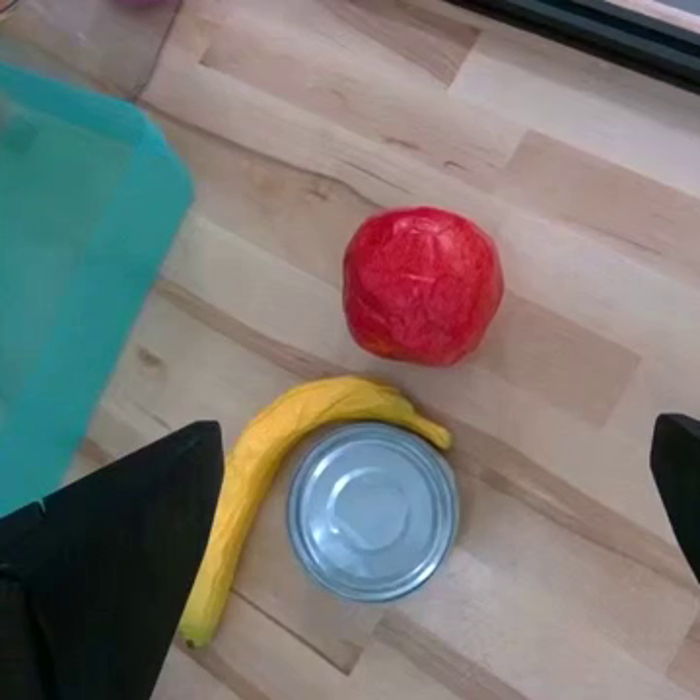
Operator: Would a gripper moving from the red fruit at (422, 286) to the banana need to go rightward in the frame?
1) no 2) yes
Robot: 1)
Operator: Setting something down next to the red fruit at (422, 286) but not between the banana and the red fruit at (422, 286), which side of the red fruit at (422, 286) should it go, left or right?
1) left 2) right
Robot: 2)
